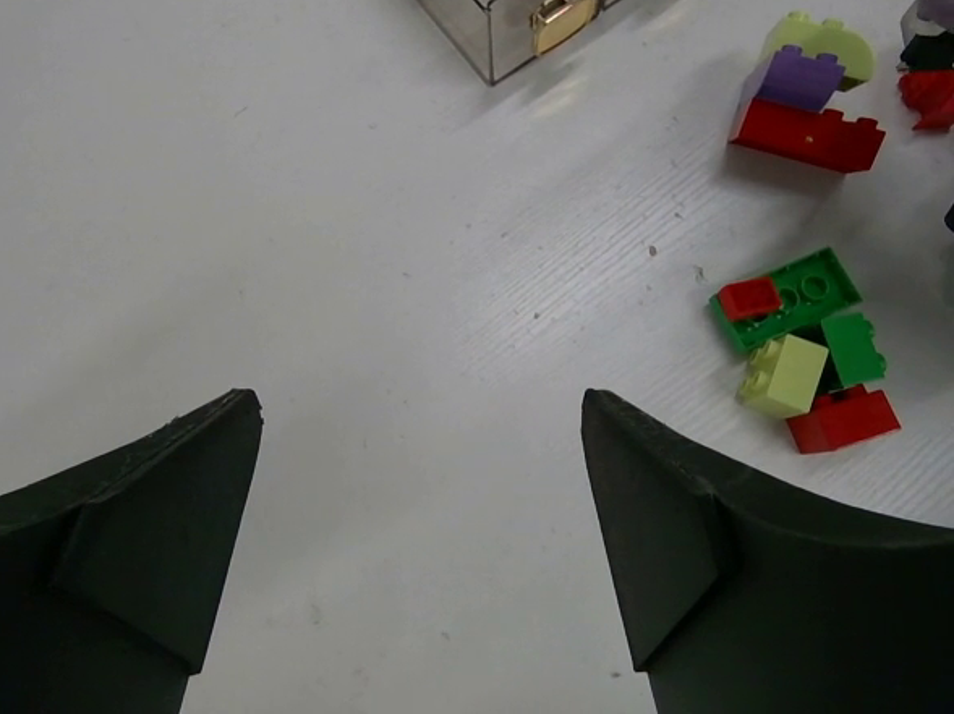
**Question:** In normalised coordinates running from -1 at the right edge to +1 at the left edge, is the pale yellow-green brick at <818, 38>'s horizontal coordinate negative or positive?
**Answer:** negative

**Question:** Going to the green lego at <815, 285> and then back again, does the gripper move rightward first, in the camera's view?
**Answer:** yes

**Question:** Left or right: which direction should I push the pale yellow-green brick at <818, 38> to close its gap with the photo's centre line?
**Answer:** left

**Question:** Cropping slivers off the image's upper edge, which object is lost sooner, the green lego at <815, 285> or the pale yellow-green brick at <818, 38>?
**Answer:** the pale yellow-green brick

